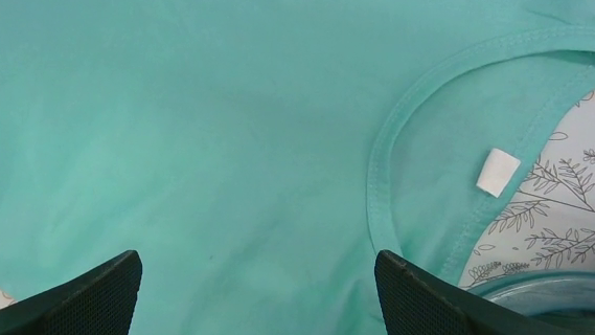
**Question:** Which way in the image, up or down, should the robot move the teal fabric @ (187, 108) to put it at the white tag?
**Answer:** down

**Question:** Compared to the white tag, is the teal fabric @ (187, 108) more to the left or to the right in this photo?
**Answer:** left

